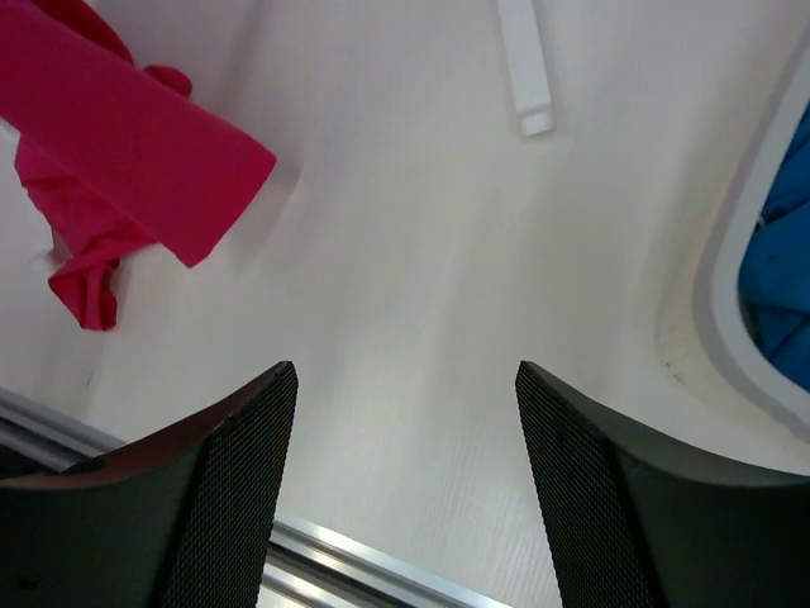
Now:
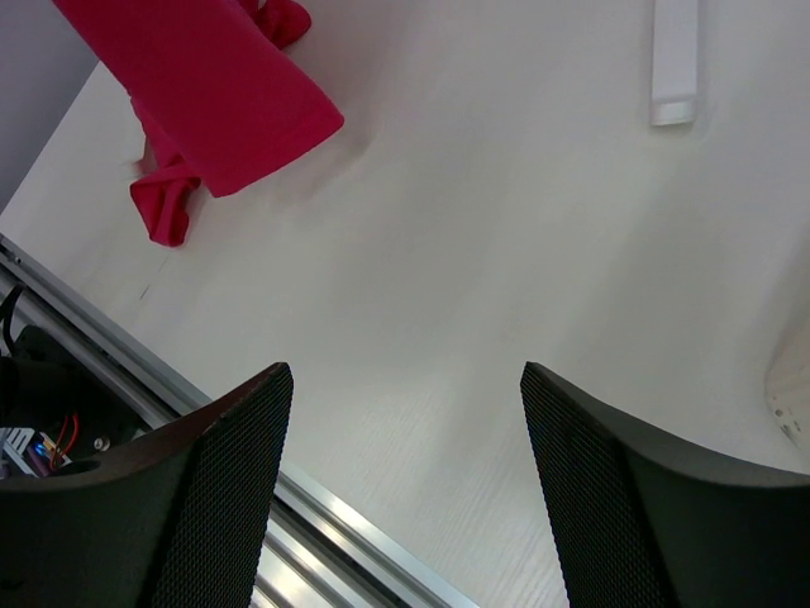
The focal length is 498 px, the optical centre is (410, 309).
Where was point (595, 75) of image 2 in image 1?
[465, 96]
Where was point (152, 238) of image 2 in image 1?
[83, 327]
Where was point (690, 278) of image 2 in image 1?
[580, 263]
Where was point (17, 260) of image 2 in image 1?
out of view
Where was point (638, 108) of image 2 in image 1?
[507, 120]
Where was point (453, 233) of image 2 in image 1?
[372, 264]
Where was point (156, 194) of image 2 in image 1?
[77, 283]
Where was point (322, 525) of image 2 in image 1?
[315, 554]
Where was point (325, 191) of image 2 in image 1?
[245, 247]
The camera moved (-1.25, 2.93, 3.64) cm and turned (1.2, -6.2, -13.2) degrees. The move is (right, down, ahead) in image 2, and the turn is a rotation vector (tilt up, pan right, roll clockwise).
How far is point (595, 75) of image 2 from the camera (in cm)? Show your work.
In image 1: (465, 96)
Lens distortion: small
Corrected for the turn = (465, 96) rotated by (-1.2, 6.2, 13.2) degrees = (566, 128)
Parallax in y = 128 − 75 = 53 px
Pixels from centre = 128 − 309 = -181 px
Depth = (focal length × move down − pixels from centre × move ahead) ÷ parallax = (498 × 2.93 − (-181) × 3.64) ÷ 53 = (1459.14 − (-658.84)) ÷ 53 = 2117.98 ÷ 53 = 40.0 cm
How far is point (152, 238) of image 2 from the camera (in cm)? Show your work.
In image 1: (83, 327)
Lens distortion: small
Corrected for the turn = (83, 327) rotated by (-1.2, 6.2, 13.2) degrees = (158, 271)
Parallax in y = 271 − 238 = 33 px
Pixels from centre = 271 − 309 = -38 px
Depth = (focal length × move down − pixels from centre × move ahead) ÷ parallax = (498 × 2.93 − (-38) × 3.64) ÷ 33 = (1459.14 − (-138.32)) ÷ 33 = 1597.46 ÷ 33 = 48.4 cm
